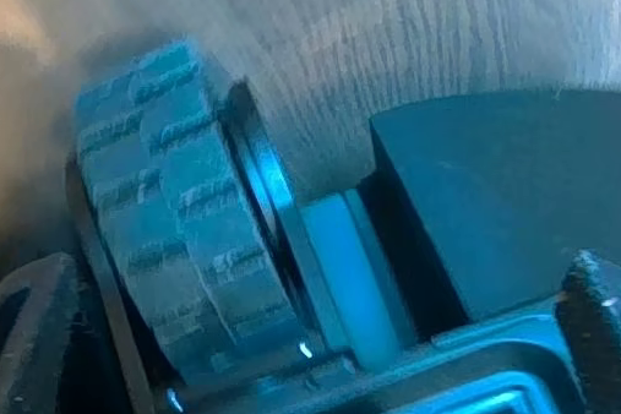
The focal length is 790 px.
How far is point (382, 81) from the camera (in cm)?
39.9
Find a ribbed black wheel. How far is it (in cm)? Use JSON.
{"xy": [162, 176], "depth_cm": 25.6}
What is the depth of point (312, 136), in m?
0.428
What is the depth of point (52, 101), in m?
0.342
